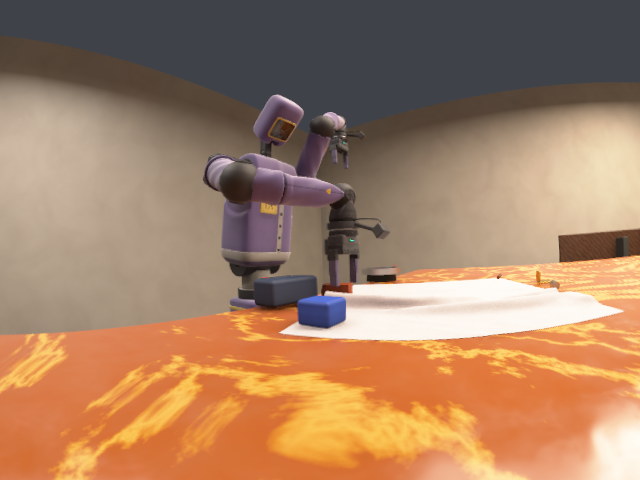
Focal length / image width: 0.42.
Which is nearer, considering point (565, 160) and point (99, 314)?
point (99, 314)

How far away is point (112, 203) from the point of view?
1.60m

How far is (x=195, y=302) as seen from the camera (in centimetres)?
215.7

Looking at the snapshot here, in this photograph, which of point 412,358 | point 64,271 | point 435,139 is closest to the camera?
point 412,358

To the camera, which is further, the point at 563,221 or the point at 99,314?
the point at 563,221

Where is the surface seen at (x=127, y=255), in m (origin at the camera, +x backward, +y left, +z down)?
(-1.693, 1.501, 0.121)

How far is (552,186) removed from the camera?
195.7cm

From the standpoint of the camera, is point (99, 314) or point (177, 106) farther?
point (177, 106)

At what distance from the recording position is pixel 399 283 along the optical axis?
765 mm

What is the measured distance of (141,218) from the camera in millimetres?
1806

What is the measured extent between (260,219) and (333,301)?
1.559 ft

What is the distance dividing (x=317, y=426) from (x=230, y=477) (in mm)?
56

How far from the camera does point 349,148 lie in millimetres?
3488

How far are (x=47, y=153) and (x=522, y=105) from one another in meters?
4.45

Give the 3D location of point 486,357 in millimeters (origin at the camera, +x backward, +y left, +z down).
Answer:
(-175, -138, 97)

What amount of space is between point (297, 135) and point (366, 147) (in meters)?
0.95

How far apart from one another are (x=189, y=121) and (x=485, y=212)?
3132 mm

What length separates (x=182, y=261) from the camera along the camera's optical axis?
209.2 centimetres

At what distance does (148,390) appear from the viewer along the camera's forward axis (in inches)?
5.36

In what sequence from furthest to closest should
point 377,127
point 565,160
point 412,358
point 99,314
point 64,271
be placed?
point 377,127 > point 565,160 > point 99,314 > point 64,271 > point 412,358

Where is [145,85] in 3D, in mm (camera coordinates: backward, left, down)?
(-1753, 1579, -1398)

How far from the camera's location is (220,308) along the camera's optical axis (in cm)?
236.3

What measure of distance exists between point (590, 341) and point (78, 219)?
7.777 feet
